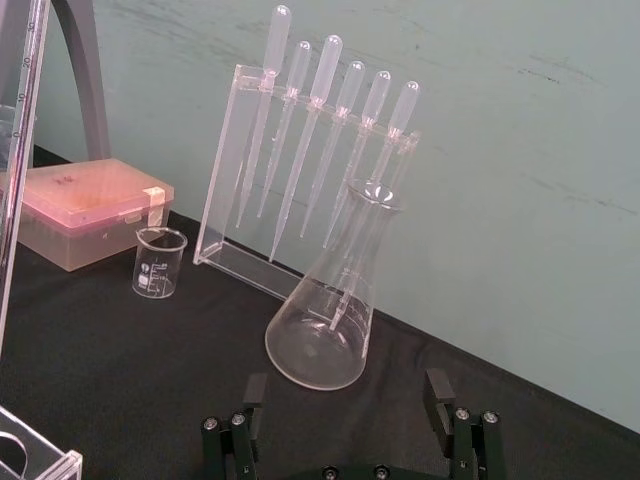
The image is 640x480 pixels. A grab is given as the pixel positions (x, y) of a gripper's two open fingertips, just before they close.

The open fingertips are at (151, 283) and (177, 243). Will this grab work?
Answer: No

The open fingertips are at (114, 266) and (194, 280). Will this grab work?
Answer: Yes

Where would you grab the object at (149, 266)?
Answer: [[119, 262], [193, 271]]

